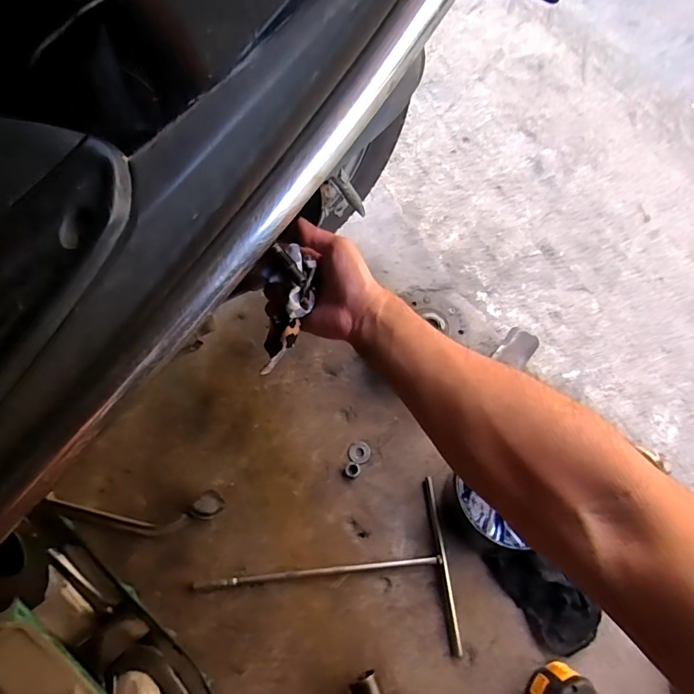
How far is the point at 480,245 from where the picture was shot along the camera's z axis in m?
0.766

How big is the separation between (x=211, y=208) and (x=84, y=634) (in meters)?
0.463

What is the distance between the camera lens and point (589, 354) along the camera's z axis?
691mm

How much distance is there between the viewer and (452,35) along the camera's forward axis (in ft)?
3.544

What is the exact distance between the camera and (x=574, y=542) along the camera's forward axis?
0.252m

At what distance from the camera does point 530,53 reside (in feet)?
3.729

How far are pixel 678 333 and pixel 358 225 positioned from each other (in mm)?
564

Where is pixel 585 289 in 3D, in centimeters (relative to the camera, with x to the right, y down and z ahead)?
(40.3, -9.7, 74.7)

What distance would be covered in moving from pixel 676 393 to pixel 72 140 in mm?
823

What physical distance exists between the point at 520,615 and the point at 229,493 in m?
0.381

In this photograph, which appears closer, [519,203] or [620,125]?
[519,203]

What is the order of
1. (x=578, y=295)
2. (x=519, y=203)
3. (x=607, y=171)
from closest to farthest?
(x=578, y=295)
(x=519, y=203)
(x=607, y=171)

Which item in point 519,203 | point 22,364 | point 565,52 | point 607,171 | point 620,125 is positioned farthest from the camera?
point 565,52

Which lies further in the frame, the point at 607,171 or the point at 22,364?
the point at 607,171

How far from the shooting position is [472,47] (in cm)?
107.8

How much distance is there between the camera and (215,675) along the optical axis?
0.492 metres

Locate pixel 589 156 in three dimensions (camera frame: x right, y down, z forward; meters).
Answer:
(0.512, -0.404, 0.934)

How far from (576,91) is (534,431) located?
1.140 m

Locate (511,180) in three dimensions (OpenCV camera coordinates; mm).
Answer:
(321, -326, 862)

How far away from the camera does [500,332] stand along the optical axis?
68.2 centimetres

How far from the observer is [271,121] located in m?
0.171

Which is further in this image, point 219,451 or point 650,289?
point 650,289

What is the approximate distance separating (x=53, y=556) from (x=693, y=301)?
3.250ft
